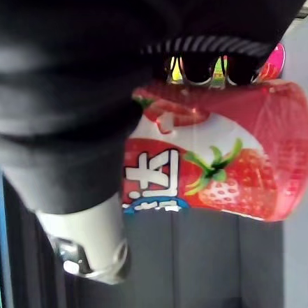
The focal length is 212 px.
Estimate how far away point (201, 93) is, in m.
0.085
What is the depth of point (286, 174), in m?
0.084
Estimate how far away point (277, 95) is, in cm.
8.1
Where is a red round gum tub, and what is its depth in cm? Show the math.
Pixel: (239, 160)
Edges: (214, 210), (225, 88)
Apparent span = √((225 − 214)² + (210 − 88)²) = 122 px
Real span ≈ 5.0 cm
Depth = focal length × real span / apparent span = 212 × 5.0 / 122 = 8.7 cm
